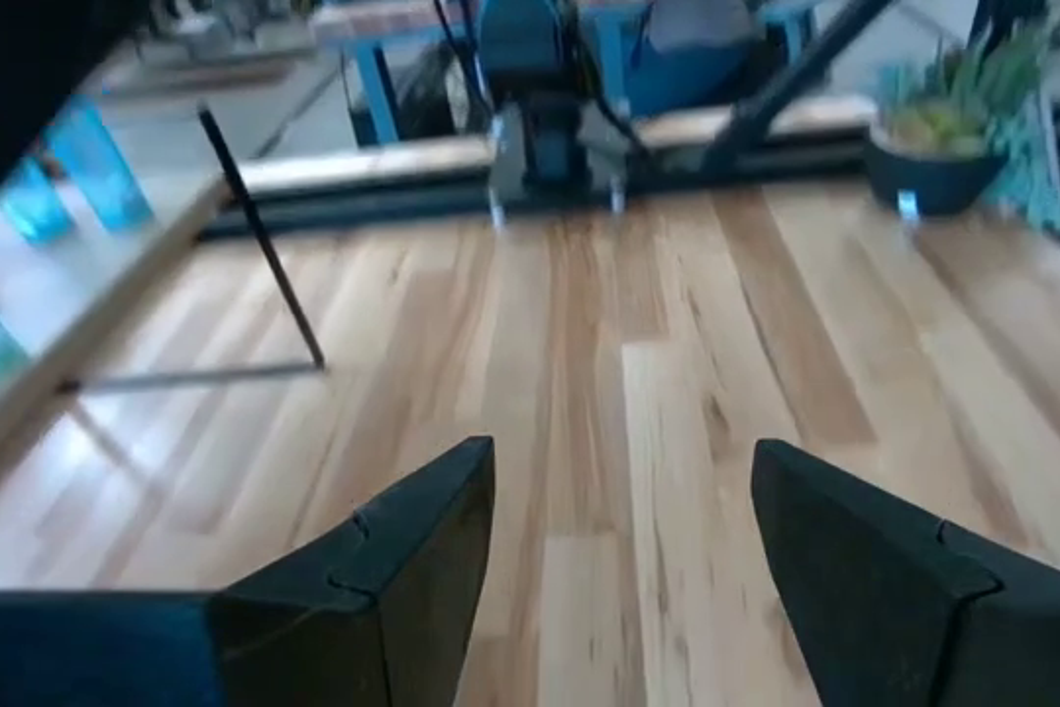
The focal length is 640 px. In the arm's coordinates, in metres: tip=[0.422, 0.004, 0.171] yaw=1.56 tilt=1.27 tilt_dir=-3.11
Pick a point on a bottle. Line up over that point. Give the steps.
Bottle: pixel (83, 144)
Spot straight below the gripper: below the picture
Error right in the picture ≈ -0.234 m
Error up in the picture ≈ 0.208 m
Picture right, in the arm's axes = (cos(yaw), sin(yaw)) = (cos(1.56), sin(1.56)) = (0.011, 1.000)
Picture up, in the arm's axes = (-sin(yaw), cos(yaw)) = (-1.000, 0.011)
Move = error right × picture right + error up × picture up = -0.234 × (0.011, 1.000) + 0.208 × (-1.000, 0.011) = (-0.211, -0.232) m
Goal = tip + move = (0.422, 0.004) + (-0.211, -0.232) = (0.211, -0.228) m
Distance to move = √((-0.211)² + (-0.232)²) = 0.314 m
Lined up to begin with (within 0.02 m)? 0.314 ≥ 0.02, so no
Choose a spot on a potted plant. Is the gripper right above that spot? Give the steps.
Potted plant: pixel (937, 158)
Spot straight below the gripper: below the picture
Error right in the picture ≈ 0.227 m
Error up in the picture ≈ 0.360 m
Picture right, in the arm's axes = (cos(yaw), sin(yaw)) = (cos(1.56), sin(1.56)) = (0.011, 1.000)
Picture up, in the arm's axes = (-sin(yaw), cos(yaw)) = (-1.000, 0.011)
Move = error right × picture right + error up × picture up = 0.227 × (0.011, 1.000) + 0.360 × (-1.000, 0.011) = (-0.358, 0.231) m
Goal = tip + move = (0.422, 0.004) + (-0.358, 0.231) = (0.064, 0.235) m
Distance to move = √((-0.358)² + 0.231²) = 0.426 m
Lined up (within 0.02 m)? 0.426 ≥ 0.02, so no
